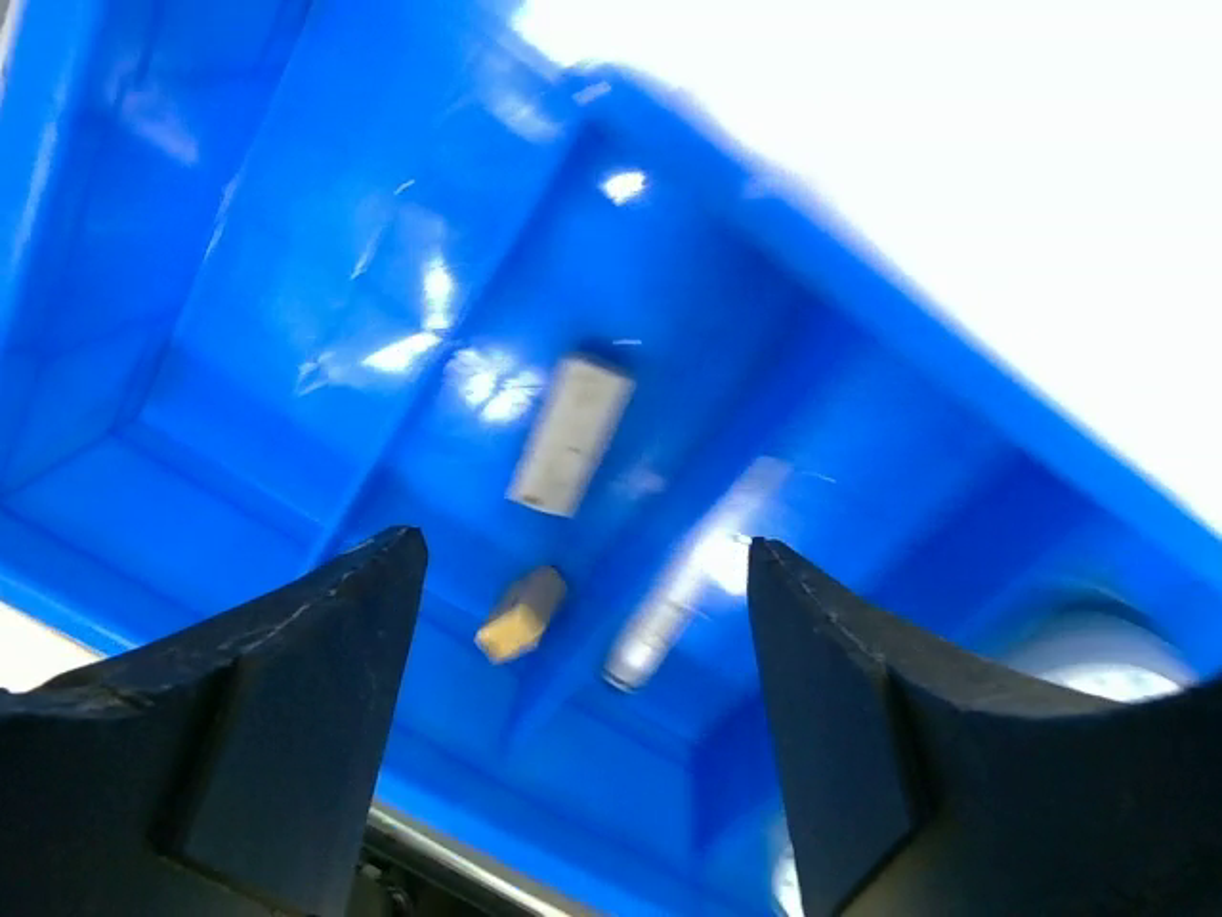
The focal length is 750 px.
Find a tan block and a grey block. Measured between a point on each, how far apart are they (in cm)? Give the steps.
Tan block: pixel (518, 614), depth ≈ 25.3 cm
Grey block: pixel (568, 436), depth ≈ 23.7 cm
Gap in the image plane ≈ 6.2 cm
Depth gap = 25.3 - 23.7 = 1.6 cm
Straight-line distance = √(gap in the image plane² + depth gap²) = √(6.2² + 1.6²) = 6.4 cm
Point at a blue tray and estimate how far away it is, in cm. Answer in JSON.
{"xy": [230, 230], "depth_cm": 22.8}
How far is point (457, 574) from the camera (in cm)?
27.7
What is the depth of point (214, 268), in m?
0.23
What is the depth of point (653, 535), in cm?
26.0
